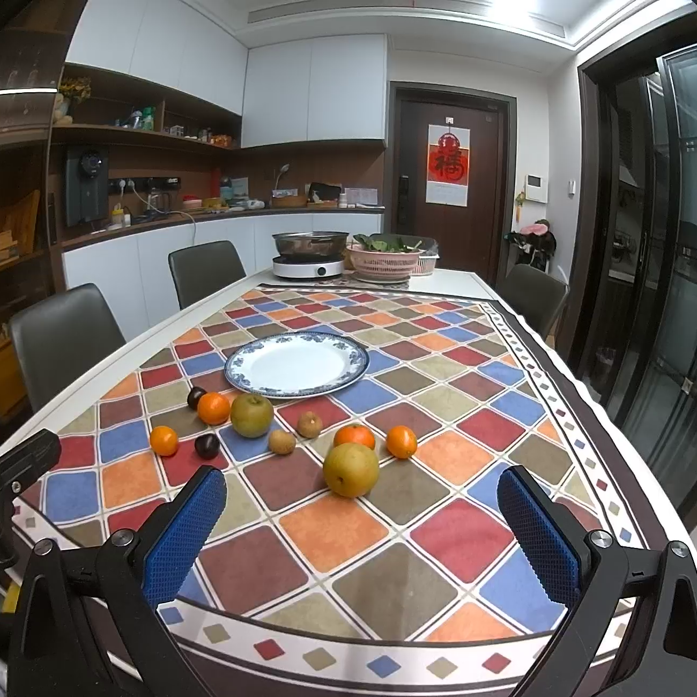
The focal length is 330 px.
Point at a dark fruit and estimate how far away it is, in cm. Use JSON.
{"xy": [206, 446], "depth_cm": 30.3}
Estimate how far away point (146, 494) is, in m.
0.25
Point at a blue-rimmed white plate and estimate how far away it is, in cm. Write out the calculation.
Location: (298, 364)
Endpoints: (225, 369), (368, 359)
Apparent span = sqrt((368 - 225)**2 + (369 - 359)**2) = 143 px
True span ~ 21.6 cm
Distance = focal length * true span / apparent span = 330 * 21.6 / 143 = 49.8 cm
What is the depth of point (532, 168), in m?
1.91
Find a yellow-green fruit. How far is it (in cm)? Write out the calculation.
Location: (349, 468)
Endpoints: (323, 467), (379, 473)
Apparent span = sqrt((379 - 323)**2 + (473 - 467)**2) = 56 px
True span ~ 4.8 cm
Distance = focal length * true span / apparent span = 330 * 4.8 / 56 = 28.3 cm
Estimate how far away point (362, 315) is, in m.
0.73
